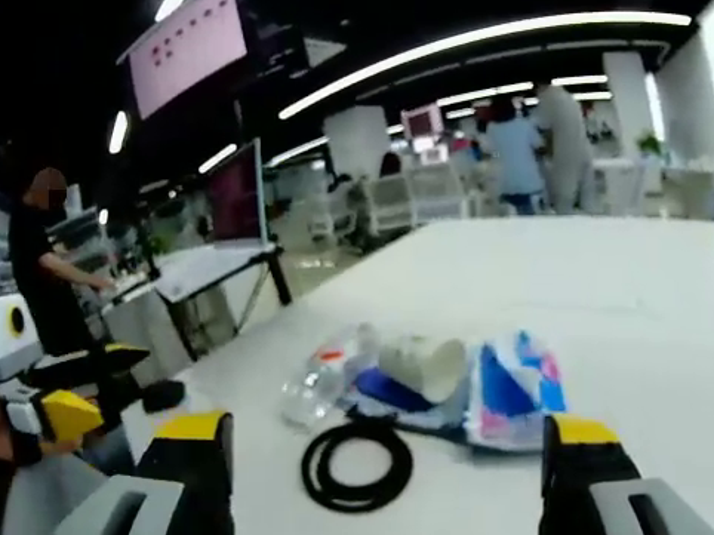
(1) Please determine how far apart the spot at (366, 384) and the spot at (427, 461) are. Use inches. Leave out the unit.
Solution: 5
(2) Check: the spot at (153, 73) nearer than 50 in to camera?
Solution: Yes
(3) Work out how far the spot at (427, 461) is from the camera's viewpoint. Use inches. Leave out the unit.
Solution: 10
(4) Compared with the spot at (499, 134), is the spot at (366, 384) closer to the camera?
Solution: Yes
